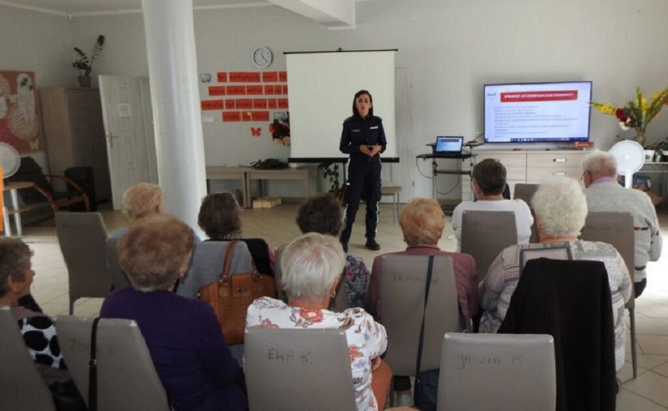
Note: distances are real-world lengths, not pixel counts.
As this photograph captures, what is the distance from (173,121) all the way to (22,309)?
228cm

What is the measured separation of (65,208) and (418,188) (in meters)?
4.96

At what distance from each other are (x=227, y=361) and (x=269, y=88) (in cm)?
693

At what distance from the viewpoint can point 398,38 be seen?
7.90m

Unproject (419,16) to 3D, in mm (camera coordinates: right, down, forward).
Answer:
(1165, -2569, 7766)

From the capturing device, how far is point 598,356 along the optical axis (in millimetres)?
2049

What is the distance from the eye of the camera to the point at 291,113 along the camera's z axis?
309 inches

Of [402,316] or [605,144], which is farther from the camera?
[605,144]

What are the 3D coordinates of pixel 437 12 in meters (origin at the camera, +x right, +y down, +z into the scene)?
(1.39, -2.60, 7.70)

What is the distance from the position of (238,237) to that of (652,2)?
6681 mm

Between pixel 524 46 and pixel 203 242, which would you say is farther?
pixel 524 46

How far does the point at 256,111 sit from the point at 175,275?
22.7 ft

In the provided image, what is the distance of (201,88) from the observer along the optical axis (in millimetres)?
8750

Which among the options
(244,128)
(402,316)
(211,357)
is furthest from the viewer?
(244,128)

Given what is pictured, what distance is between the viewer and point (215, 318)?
1.88 metres

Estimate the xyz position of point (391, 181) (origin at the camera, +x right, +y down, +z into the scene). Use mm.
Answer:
(833, -352, 8344)

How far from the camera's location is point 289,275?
1.85 metres

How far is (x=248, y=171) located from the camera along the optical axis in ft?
27.2

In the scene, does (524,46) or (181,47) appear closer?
(181,47)

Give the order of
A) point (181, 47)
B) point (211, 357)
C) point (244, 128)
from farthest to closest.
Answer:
point (244, 128)
point (181, 47)
point (211, 357)

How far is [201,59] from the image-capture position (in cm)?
863

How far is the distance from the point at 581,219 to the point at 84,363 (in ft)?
6.30

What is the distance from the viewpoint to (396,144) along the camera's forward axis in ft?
26.2
